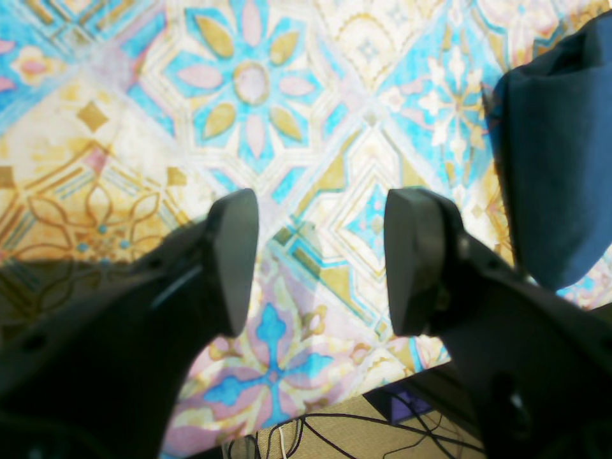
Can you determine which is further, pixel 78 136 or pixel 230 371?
pixel 230 371

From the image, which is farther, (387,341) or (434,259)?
(387,341)

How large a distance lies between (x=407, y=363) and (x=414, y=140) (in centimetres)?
12.6

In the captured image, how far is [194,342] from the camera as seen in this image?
90 millimetres

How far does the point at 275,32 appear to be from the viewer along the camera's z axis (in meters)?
0.153

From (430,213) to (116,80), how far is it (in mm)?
121

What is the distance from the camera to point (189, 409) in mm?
147

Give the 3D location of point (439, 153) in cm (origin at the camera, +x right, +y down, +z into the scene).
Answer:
(7.8, -4.4, 19.6)

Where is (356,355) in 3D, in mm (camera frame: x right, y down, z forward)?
(27, 66, 179)

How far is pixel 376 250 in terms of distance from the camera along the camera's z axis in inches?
7.13

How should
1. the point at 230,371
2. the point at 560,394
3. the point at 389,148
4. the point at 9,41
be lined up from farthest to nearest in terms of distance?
1. the point at 389,148
2. the point at 230,371
3. the point at 9,41
4. the point at 560,394

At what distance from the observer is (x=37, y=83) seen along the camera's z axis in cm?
12.3

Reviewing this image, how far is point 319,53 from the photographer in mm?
163

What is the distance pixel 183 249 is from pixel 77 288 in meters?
0.072

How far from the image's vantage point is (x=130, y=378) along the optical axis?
0.231ft

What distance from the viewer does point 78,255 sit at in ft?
0.429

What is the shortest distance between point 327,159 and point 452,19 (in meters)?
0.118

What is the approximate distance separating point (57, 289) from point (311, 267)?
0.323ft

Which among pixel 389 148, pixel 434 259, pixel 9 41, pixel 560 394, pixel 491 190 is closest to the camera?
pixel 560 394

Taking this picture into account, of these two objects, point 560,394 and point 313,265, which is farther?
point 313,265

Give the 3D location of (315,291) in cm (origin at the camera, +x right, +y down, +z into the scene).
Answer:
(0.5, 3.0, 16.8)

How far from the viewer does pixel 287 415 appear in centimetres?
16.6

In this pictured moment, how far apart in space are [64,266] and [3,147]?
1.69 inches
